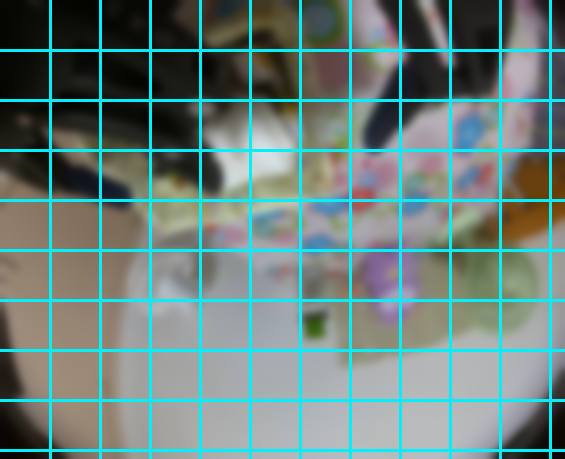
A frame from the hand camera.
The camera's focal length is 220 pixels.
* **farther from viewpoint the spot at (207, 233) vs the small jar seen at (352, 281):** the spot at (207, 233)
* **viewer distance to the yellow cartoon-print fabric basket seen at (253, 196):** 20.8 cm
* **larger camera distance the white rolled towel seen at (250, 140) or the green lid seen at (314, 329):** the green lid
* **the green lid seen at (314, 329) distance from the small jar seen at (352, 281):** 16.4 cm
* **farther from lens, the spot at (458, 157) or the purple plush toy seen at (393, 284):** the purple plush toy seen at (393, 284)
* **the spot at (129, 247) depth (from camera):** 101.7 cm
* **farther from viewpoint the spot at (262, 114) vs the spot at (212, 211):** the spot at (212, 211)
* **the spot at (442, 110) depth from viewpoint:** 20.7 cm
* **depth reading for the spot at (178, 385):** 58.4 cm
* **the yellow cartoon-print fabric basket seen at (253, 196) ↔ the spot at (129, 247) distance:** 118.4 cm
